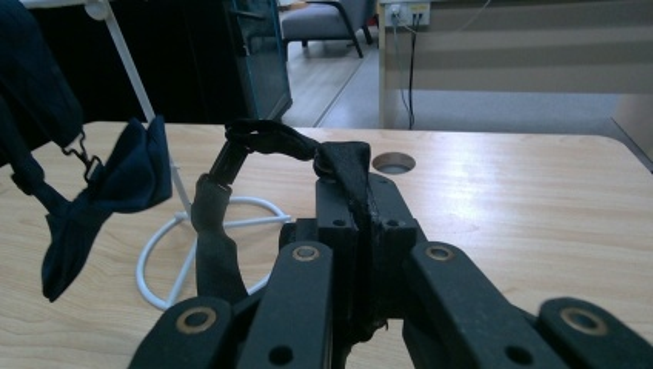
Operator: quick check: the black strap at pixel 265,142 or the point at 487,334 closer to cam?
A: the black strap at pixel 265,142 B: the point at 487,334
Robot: B
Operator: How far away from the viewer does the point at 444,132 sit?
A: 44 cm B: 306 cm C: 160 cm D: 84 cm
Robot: A
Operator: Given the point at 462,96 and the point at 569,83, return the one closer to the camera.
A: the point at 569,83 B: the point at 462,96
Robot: A
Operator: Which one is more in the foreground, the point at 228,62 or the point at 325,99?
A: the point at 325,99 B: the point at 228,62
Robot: B
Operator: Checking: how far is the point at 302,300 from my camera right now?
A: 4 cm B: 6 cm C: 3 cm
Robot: B
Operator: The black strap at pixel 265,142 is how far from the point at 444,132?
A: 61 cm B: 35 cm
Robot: B
